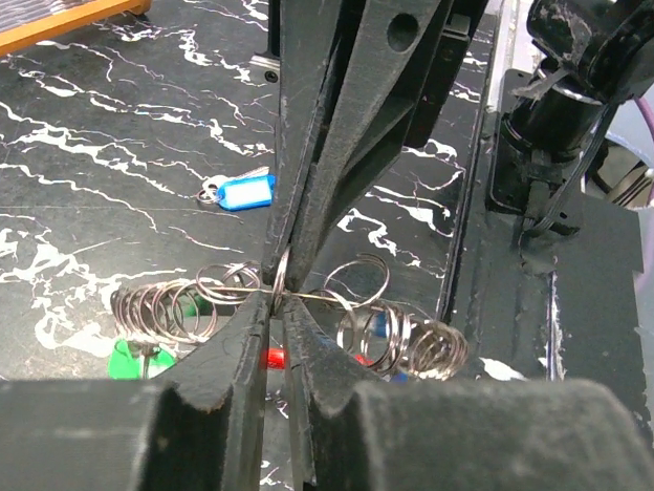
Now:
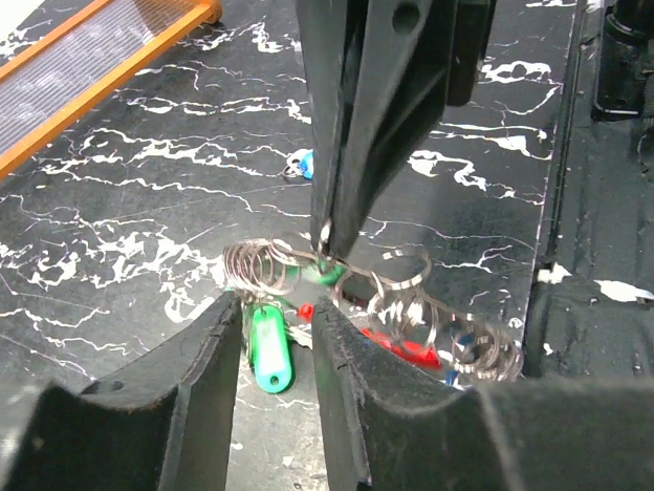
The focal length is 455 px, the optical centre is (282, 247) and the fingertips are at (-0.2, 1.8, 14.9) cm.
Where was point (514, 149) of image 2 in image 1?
[422, 220]
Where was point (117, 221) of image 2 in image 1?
out of view
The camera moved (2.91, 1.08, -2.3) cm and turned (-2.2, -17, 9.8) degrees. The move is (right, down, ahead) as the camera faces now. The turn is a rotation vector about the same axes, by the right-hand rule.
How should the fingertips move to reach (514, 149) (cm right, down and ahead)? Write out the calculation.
Same point in image 1: (422, 220)
Lens distortion: small
Without the rotation = (422, 220) rotated by (2.2, 17, -9.8) degrees = (581, 157)
Shift in x = 581 - 514 = 67 px
Pixels from centre = 581 - 282 = 299 px
Depth = (focal length × move right - pixels from centre × move ahead) / shift = (455 × 2.91 - 299 × (-2.3)) / 67 = (1324.05 - (-687.7)) / 67 = 2011.75 / 67 = 30.0 cm
Right of the camera ≈ 15.5 cm
Down from the camera ≈ -6.5 cm
From the fingertips = (right, down, depth) - fingertips = (15.5, -6.5, 30.0) - (-0.2, 1.8, 14.9) = (15.7, -8.3, 15.1) cm
Would the fingertips close on that exact spot? no
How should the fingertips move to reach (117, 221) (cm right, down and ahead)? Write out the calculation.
Same point in image 1: out of view, so can't triangulate
Depth ≈ 36.7 cm
Right of the camera = (x - centre x) × depth / focal length = (117 - 282) × 36.7 / 455 = -13.3 cm
Down from the camera = (y - centre y) × depth / focal length = (221 - 247) × 36.7 / 455 = -2.1 cm
From the fingertips = (right, down, depth) - fingertips = (-13.3, -2.1, 36.7) - (-0.2, 1.8, 14.9) = (-13.1, -3.9, 21.8) cm
Would the fingertips close on that exact spot? no
